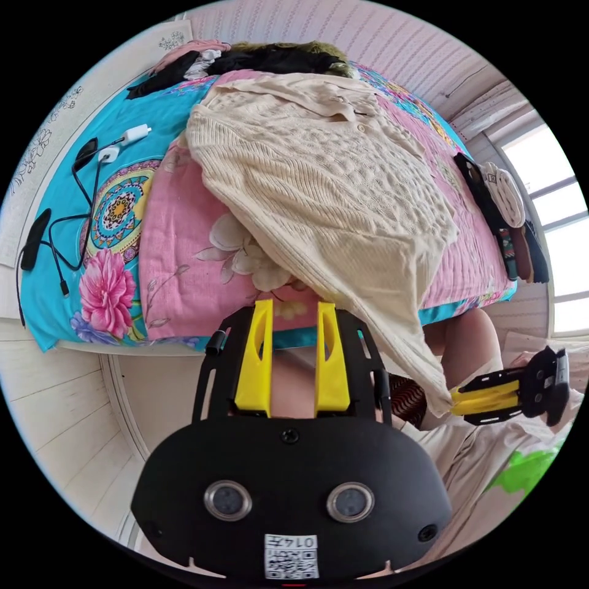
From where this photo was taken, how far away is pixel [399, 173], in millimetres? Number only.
234
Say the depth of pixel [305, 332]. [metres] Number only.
0.242
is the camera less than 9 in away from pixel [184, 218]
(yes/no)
Yes.
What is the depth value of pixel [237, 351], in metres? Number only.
0.081
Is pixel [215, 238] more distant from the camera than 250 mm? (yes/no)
No.
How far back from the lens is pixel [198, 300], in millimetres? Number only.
167
